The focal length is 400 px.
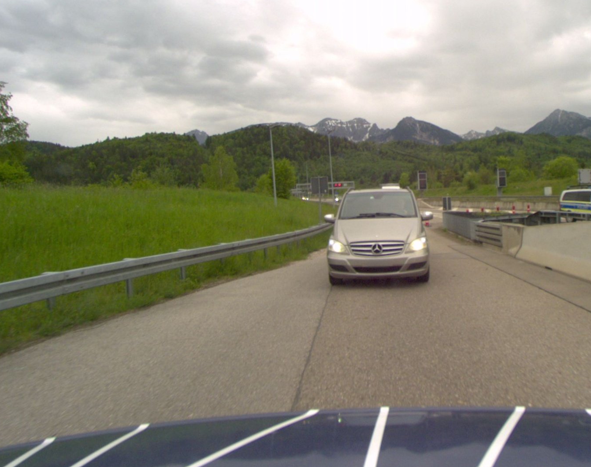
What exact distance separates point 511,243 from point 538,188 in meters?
66.2

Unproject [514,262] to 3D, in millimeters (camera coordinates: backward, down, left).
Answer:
(-9290, 765, -5588)

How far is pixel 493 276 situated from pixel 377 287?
8.59 feet

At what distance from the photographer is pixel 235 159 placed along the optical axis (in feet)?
215

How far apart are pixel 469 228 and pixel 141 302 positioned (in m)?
11.7

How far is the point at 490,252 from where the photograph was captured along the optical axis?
11.6 metres

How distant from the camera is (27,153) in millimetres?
40334

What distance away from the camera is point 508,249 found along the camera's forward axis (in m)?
10.1

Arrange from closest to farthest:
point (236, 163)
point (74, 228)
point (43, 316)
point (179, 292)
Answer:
point (43, 316) < point (179, 292) < point (74, 228) < point (236, 163)

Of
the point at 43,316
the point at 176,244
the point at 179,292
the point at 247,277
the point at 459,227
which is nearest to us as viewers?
the point at 43,316

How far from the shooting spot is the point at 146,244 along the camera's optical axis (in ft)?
38.0

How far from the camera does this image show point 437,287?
7.31m

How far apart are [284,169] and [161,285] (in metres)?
47.7

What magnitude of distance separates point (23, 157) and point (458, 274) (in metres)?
41.8

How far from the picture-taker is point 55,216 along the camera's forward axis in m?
12.5

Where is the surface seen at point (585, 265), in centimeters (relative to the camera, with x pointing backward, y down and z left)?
(-640, 62, -531)

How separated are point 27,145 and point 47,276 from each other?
3791 cm

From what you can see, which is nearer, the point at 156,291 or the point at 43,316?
the point at 43,316

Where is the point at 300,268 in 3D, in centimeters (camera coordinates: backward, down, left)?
(-1092, 90, -27)

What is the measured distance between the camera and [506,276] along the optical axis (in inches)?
305

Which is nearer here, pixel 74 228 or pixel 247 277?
pixel 247 277

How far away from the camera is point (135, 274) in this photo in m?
7.15

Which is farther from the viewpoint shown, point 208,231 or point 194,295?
point 208,231
